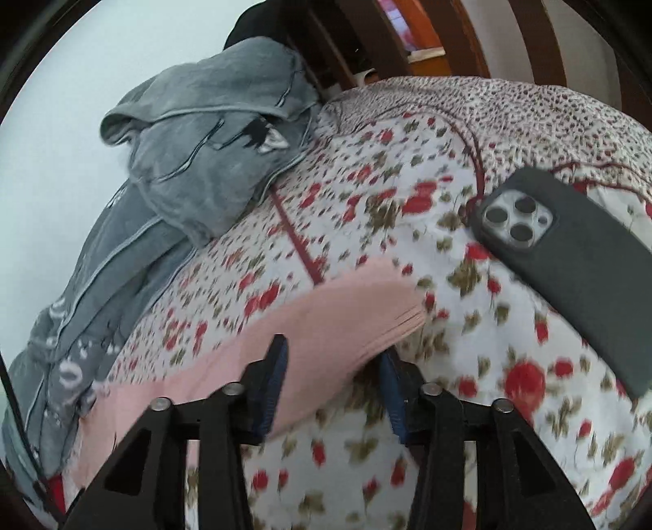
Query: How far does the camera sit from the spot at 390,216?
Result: 17.8 centimeters
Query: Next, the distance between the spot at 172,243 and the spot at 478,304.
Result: 41.7 centimeters
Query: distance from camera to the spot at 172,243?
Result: 35.2 centimeters
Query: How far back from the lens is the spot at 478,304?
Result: 10.4 centimeters
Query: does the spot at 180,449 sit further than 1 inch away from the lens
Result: Yes
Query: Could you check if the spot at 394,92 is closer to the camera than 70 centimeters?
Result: Yes
